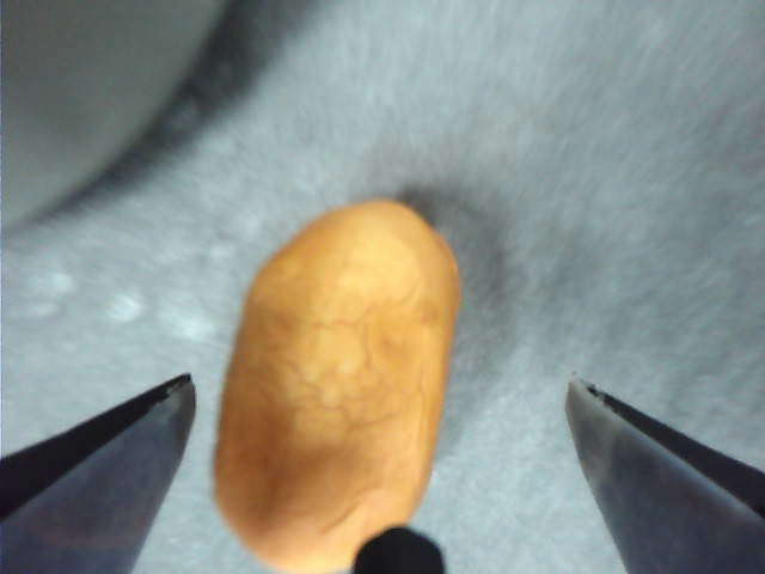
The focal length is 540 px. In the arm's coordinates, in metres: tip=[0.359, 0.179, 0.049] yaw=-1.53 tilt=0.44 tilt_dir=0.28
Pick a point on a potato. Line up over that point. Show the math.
Potato: at (340, 383)
Where the gripper would land: (391, 389)
Error right in the picture ~ -0.009 m
Error up in the picture ~ 0.004 m
Picture right, in the arm's axes = (cos(yaw), sin(yaw)) = (cos(-1.53), sin(-1.53)) = (0.041, -0.999)
Picture up, in the arm's axes = (-sin(yaw), cos(yaw)) = (0.999, 0.041)
Move = error right * picture right + error up * picture up = -0.009 * (0.041, -0.999) + 0.004 * (0.999, 0.041) = (0.004, 0.009) m
Goal = tip + move = (0.359, 0.179) + (0.004, 0.009) = (0.363, 0.188) m
Distance to move = sqrt(0.004**2 + 0.009**2) = 0.010 m
Lined up before the move (within 0.02 m)? 0.010 < 0.02, so yes
